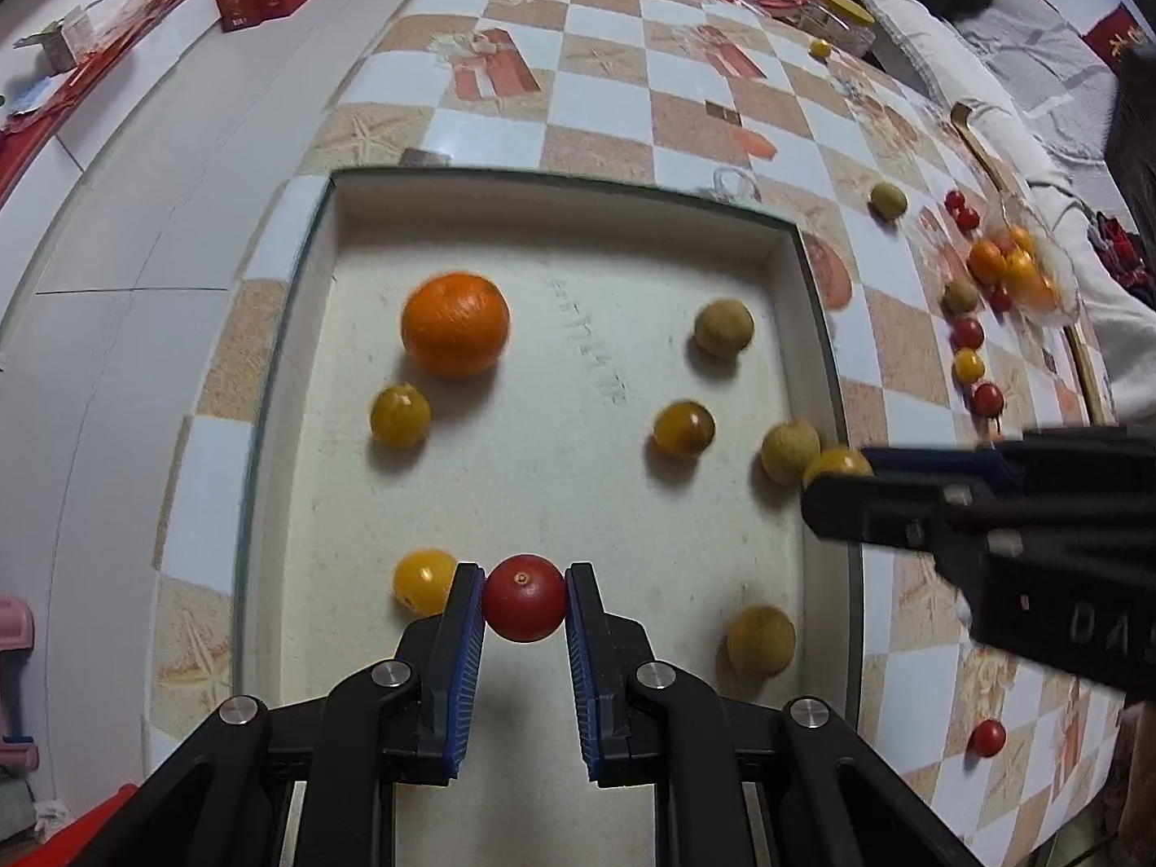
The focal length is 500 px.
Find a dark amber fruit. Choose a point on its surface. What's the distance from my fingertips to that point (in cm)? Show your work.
Where the fingertips would meet: pixel (524, 579), depth ~ 13.1 cm
Dark amber fruit: pixel (685, 427), depth ~ 16.9 cm
Forward = object depth - fingertip depth = 16.9 - 13.1 = 3.8 cm
Right of the fingertips ~ 5.6 cm
Down from the fingertips ~ -4.2 cm
Total distance = sqrt(forward**2 + right**2 + down**2) = sqrt(3.8**2 + 5.6**2 + (-4.2)**2) = 8.0 cm
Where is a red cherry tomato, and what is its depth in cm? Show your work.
Location: (522, 589)
Opposite edges: (524, 554), (524, 641)
Apparent size = 641 - 554 = 87 px
True size ~ 2.0 cm
Depth = focal length * true size / apparent size = 500 * 2.0 / 87 = 11.5 cm
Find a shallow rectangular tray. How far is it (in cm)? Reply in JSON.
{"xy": [536, 456], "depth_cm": 18.0}
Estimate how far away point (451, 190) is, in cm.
18.7
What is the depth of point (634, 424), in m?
0.19
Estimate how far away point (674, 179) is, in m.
0.23
